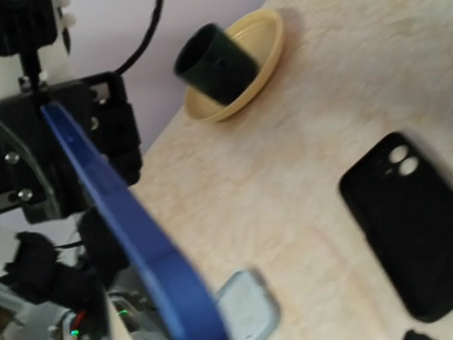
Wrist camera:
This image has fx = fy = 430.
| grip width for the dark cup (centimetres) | 7.8 |
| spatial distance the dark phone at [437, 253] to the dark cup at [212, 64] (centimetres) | 35.7 |
